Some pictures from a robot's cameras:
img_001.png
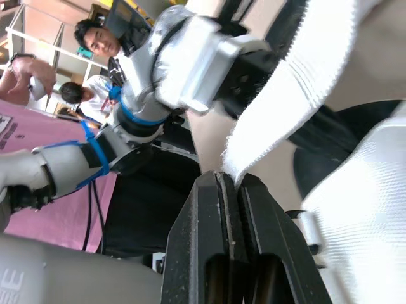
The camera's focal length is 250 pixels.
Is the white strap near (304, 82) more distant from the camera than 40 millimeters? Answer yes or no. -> yes
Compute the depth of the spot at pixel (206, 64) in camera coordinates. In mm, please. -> 130 millimeters
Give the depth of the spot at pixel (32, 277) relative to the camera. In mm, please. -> 203 millimeters
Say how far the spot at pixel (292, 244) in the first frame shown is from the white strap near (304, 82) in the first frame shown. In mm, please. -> 40 millimeters
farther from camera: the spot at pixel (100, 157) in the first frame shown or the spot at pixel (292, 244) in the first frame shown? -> the spot at pixel (100, 157) in the first frame shown
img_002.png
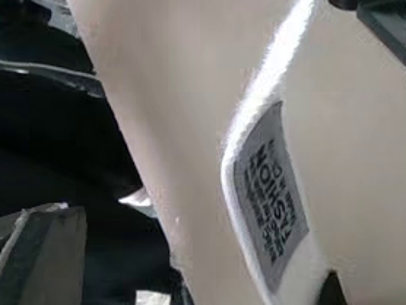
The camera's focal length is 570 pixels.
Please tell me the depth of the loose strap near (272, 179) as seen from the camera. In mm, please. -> 119 millimeters
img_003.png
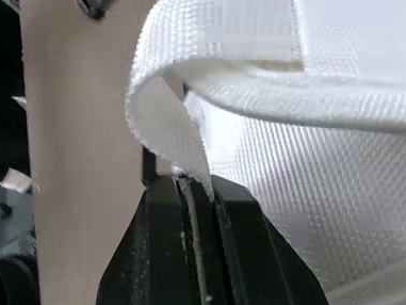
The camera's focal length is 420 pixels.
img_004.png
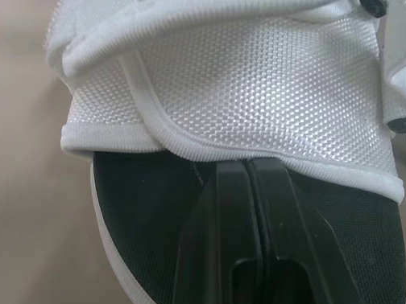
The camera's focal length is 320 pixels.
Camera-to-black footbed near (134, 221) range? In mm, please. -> 92 millimeters
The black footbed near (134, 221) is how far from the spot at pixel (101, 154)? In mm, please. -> 25 millimeters
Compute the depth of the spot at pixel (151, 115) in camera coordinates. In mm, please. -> 92 millimeters
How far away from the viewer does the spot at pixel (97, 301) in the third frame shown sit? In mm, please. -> 59 millimeters
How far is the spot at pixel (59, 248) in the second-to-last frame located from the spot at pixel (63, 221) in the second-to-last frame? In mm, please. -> 13 millimeters
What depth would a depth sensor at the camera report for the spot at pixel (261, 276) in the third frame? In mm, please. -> 62 millimeters
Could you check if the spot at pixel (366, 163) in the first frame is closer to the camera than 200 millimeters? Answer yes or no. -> yes
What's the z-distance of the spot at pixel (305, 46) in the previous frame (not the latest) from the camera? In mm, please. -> 72 millimeters
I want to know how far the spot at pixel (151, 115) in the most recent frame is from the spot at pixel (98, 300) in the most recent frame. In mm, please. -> 55 millimeters
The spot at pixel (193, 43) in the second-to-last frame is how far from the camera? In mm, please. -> 68 millimeters
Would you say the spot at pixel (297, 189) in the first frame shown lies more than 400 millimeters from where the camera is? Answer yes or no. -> no
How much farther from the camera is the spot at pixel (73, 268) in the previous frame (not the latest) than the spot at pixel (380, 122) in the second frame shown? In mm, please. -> 63 millimeters
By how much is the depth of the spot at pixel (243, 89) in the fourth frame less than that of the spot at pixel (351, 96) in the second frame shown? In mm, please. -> 47 millimeters
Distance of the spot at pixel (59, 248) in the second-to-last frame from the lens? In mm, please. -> 203 millimeters
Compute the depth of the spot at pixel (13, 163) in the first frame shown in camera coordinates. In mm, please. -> 259 millimeters
